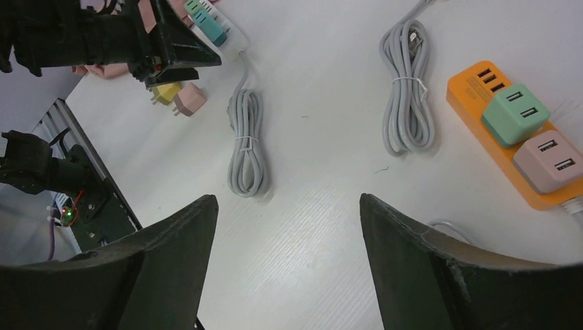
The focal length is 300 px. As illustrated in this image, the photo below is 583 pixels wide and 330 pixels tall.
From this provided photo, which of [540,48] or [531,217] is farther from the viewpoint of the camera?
[540,48]

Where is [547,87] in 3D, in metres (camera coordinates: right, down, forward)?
(0.273, -0.083, 0.312)

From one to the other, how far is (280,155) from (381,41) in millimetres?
202

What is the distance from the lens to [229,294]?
1.285ft

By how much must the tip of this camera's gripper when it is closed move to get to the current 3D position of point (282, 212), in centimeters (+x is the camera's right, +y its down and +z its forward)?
(-0.9, 4.5, 24.7)

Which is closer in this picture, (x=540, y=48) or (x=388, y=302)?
(x=388, y=302)

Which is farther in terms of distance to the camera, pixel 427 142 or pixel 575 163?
pixel 427 142

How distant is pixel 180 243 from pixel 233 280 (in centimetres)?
32.4

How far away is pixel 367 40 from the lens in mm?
423

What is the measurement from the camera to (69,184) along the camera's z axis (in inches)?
21.77

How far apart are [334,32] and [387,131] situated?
0.20m

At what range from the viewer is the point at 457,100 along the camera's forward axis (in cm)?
31.8

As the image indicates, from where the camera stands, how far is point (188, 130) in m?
0.52

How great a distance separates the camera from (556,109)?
0.993ft

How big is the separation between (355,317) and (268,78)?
360 millimetres

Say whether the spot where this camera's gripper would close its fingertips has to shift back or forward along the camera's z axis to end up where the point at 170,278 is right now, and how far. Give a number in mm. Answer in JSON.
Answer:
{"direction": "back", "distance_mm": 57}

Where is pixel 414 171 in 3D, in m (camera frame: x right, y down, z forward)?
(0.143, 0.006, 0.342)

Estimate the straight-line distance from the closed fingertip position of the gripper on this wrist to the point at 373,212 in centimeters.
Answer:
4.5

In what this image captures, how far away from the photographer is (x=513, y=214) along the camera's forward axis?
0.29 metres

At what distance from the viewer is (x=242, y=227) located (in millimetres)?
415

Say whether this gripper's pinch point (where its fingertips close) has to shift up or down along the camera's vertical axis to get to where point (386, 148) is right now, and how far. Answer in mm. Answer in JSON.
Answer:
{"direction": "up", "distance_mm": 36}

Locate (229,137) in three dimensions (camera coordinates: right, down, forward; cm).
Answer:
(-9.7, -4.6, 47.5)

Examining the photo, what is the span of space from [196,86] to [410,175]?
0.38 m

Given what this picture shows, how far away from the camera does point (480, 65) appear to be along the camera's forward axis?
316mm

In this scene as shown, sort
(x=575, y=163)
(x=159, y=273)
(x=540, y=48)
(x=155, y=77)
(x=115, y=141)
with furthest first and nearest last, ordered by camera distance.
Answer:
(x=115, y=141) → (x=155, y=77) → (x=540, y=48) → (x=575, y=163) → (x=159, y=273)

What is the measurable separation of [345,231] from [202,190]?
9.27 inches

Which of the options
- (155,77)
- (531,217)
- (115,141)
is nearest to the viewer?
(531,217)
